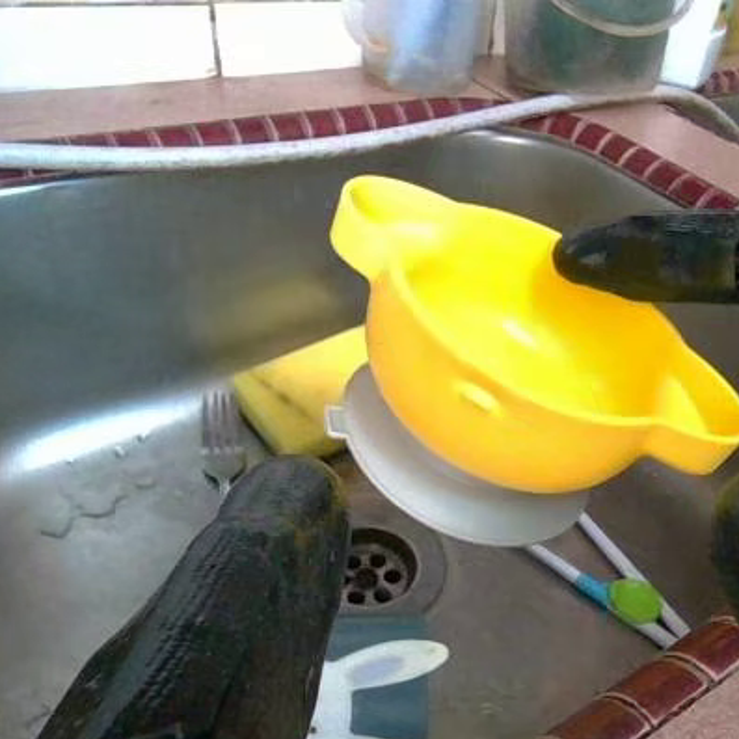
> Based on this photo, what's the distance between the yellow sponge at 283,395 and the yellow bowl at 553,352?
203 mm
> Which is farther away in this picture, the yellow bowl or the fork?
the fork
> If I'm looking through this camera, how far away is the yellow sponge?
429 mm
